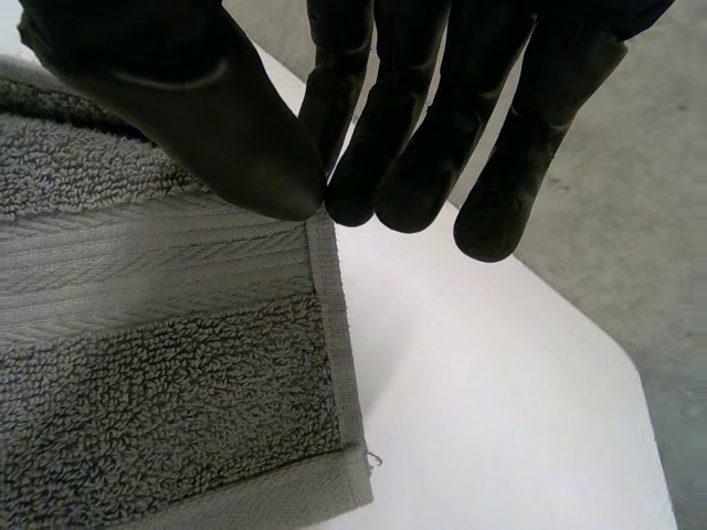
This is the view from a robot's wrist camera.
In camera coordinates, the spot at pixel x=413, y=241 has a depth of 48 centimeters.
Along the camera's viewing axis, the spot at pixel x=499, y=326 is 47 centimeters out.
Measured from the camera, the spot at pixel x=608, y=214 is 53 centimeters away.
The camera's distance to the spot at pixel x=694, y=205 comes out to 49 centimeters.
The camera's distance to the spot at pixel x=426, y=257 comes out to 47 centimeters.
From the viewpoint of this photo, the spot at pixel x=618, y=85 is 48 centimeters away.
